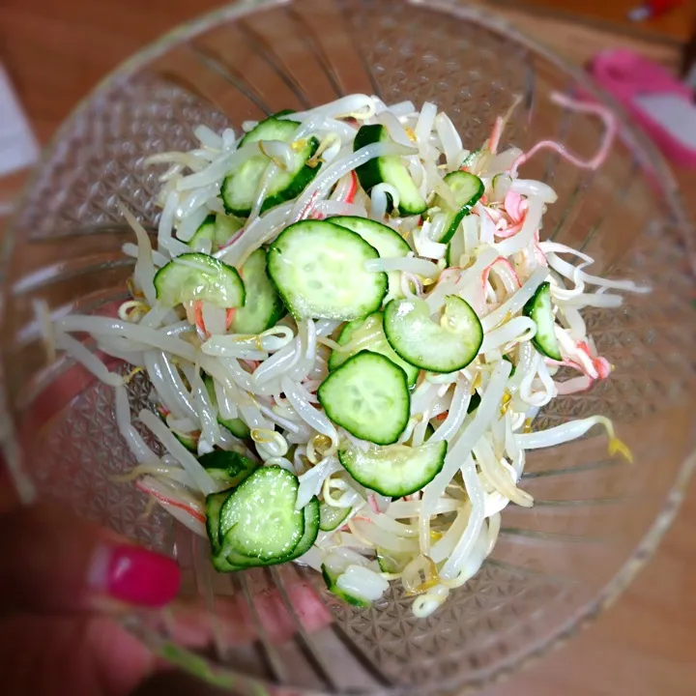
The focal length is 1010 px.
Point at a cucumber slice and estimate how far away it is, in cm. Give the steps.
Position in the image: (325, 272)
Edges: (272, 244), (381, 302)
Size in the image = sqrt((381 - 272)^2 + (302 - 244)^2) = 123 px
Actual size: about 3.2 cm
Distance = focal length * actual size / size in the image = 1010 * 3.2 / 123 = 26.3 cm
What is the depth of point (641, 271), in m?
0.30
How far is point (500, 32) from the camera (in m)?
0.30
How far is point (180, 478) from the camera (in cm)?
27.8
